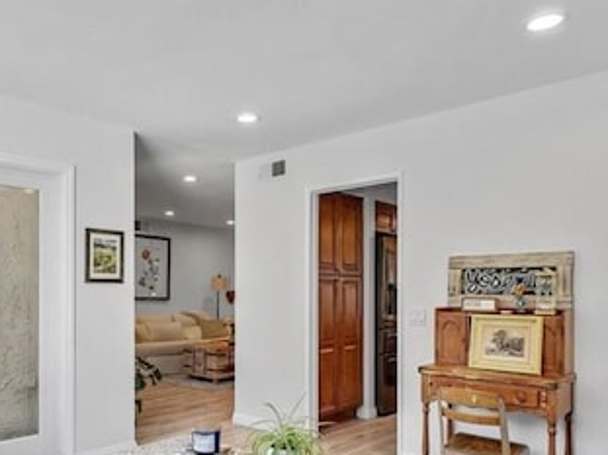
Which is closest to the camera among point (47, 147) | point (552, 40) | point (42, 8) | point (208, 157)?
point (42, 8)

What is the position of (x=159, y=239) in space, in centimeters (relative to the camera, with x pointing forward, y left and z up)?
(878, 251, -22)

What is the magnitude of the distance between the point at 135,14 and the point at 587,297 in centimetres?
288

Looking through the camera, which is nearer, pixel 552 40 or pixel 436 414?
pixel 552 40

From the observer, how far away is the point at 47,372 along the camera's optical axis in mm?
3504

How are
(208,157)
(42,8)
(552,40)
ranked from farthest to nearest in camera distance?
(208,157), (552,40), (42,8)

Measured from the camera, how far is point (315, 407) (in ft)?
14.7

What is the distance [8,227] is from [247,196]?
7.16 feet

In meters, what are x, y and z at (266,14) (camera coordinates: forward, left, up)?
(2.49, 0.19, 0.94)

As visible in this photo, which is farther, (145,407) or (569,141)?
(145,407)

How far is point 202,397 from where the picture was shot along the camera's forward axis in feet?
20.1

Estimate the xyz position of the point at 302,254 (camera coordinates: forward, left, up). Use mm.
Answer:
(4565, 43, -254)

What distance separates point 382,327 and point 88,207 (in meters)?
3.24

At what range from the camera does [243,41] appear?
2735 millimetres

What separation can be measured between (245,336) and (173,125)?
79.8 inches

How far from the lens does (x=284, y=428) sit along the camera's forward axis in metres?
2.10

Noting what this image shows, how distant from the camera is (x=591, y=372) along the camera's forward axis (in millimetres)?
3192

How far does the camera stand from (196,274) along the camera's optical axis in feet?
30.9

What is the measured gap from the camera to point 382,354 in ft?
18.1

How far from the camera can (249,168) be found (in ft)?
16.4

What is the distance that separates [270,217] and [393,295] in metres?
1.86

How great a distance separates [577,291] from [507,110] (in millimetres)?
1205

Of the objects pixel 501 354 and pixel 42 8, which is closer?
pixel 42 8
